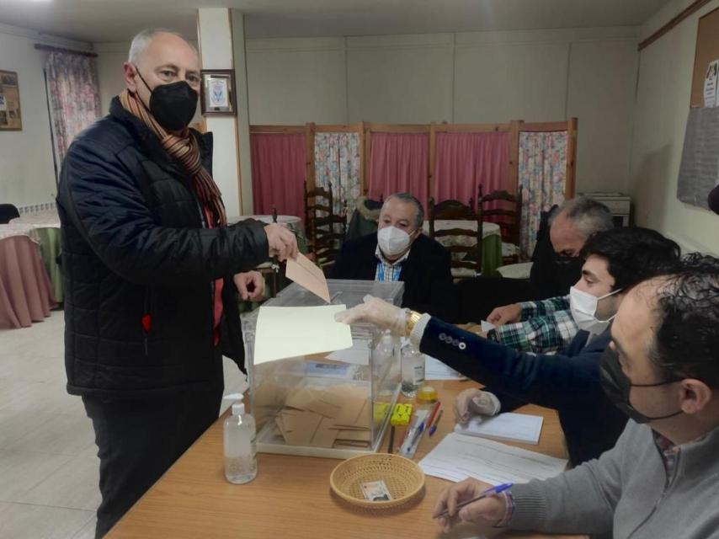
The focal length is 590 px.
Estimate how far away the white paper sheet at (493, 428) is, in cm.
149.1
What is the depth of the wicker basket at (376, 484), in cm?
123.5
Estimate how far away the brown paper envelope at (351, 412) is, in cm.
139.2
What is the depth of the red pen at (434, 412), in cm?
154.1
